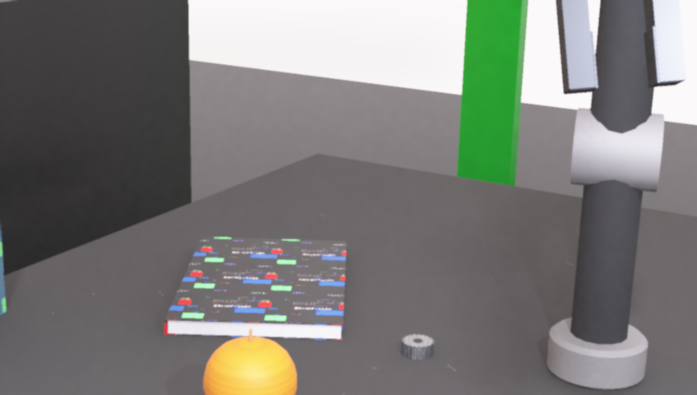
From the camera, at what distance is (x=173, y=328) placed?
0.967 metres

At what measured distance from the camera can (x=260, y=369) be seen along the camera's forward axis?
782 millimetres

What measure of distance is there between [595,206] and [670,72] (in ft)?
1.391

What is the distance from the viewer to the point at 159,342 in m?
0.951

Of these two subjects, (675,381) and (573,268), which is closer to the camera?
(675,381)

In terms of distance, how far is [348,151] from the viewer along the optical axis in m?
4.322

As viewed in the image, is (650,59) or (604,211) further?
(604,211)

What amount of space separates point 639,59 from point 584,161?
0.285ft

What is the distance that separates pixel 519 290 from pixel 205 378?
407 mm

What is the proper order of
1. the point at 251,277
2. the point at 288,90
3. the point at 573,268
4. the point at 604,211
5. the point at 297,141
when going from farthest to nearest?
1. the point at 288,90
2. the point at 297,141
3. the point at 573,268
4. the point at 251,277
5. the point at 604,211

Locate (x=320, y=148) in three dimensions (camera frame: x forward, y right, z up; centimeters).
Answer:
(434.8, -10.9, 19.4)

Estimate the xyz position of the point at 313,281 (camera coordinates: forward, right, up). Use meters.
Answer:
(1.061, -0.034, -0.082)

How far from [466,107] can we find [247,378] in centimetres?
143.9

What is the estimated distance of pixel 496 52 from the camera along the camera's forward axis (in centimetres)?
209.4

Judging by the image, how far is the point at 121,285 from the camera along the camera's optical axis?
1.078 meters

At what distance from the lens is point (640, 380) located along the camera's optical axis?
0.895 meters

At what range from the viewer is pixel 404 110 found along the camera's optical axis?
5.095 metres
